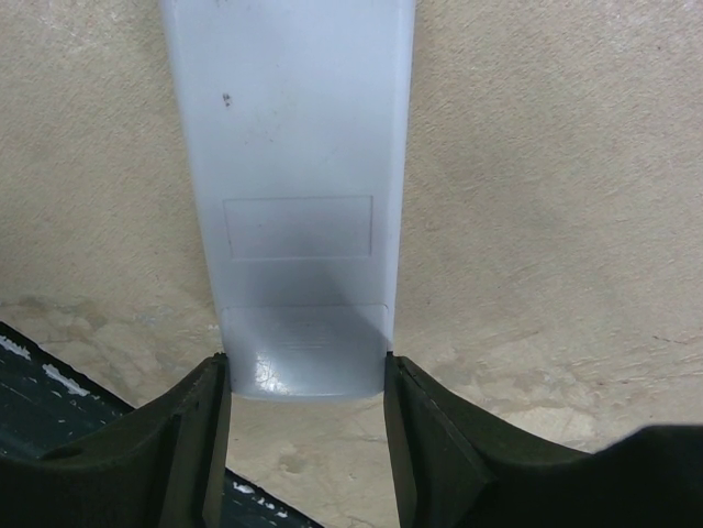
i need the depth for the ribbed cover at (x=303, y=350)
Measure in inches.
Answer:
about 5.5 in
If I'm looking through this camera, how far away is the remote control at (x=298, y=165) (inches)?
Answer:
about 4.4 in
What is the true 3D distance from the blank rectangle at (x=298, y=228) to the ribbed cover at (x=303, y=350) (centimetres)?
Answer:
about 3.9 cm
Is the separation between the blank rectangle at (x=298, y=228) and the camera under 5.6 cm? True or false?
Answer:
false
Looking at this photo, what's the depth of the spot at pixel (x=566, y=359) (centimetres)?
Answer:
about 17.9 cm
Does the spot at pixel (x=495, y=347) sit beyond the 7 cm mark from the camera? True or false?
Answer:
true
